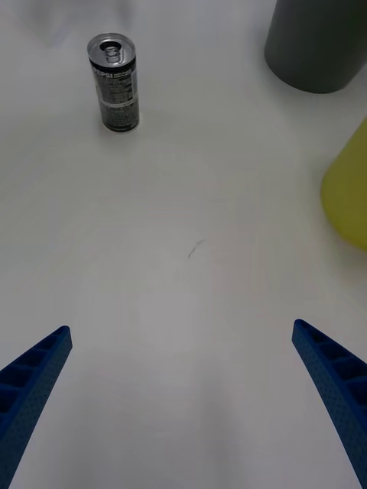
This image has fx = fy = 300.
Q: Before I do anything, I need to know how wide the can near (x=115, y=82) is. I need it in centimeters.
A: ~4.7 cm
